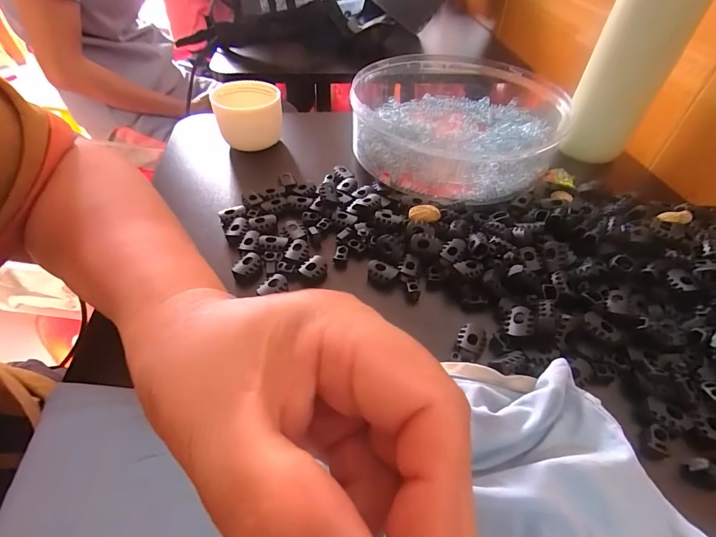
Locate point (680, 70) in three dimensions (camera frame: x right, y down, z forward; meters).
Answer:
(0.283, -0.174, 0.331)

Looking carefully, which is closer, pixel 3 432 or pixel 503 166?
pixel 3 432

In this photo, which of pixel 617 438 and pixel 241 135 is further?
pixel 241 135

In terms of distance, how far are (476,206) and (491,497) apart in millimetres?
221

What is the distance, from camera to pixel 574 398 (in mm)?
199

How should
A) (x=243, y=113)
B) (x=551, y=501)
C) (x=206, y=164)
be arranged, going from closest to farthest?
(x=551, y=501)
(x=243, y=113)
(x=206, y=164)

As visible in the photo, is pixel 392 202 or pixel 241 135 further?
pixel 241 135

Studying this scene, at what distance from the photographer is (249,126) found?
374 millimetres

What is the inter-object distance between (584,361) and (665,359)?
0.168 feet

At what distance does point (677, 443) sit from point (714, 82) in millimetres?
316

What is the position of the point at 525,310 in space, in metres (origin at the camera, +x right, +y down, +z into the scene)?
(0.103, 0.026, 0.232)

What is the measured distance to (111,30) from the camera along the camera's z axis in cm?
70.2

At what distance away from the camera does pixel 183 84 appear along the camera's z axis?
945mm

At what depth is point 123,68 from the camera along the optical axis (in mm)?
749

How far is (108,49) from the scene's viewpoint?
72.0cm

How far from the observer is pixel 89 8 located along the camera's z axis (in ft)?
2.166

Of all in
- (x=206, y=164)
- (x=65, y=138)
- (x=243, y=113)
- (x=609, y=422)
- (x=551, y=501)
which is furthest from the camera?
(x=206, y=164)

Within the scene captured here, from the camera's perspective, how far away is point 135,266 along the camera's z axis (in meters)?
0.162

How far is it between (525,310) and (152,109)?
2.613ft

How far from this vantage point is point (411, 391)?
8.8 cm

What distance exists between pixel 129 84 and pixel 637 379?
2.846 ft

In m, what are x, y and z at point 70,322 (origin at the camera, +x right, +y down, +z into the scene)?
(-0.463, 0.086, 0.606)

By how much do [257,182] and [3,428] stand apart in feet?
0.769
